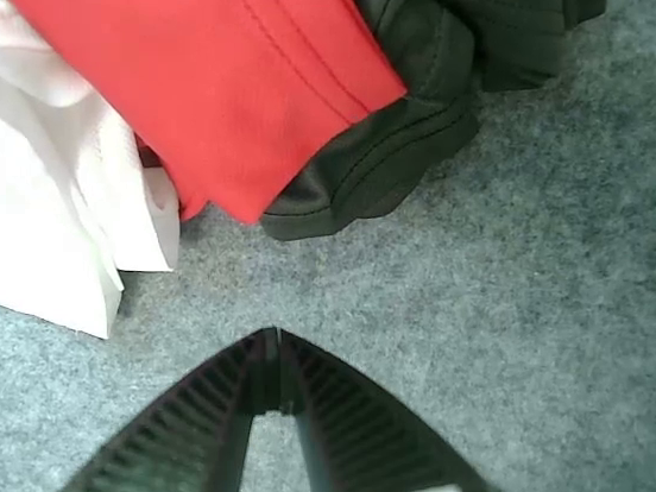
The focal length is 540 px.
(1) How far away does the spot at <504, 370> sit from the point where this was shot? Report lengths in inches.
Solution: 7.5in
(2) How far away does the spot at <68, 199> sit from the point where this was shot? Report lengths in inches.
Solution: 5.8in
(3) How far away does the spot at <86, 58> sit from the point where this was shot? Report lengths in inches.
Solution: 4.8in
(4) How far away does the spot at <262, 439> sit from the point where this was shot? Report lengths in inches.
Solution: 7.8in
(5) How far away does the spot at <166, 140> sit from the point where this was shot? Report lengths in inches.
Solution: 5.3in
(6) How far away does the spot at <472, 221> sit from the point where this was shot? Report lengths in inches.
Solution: 7.3in
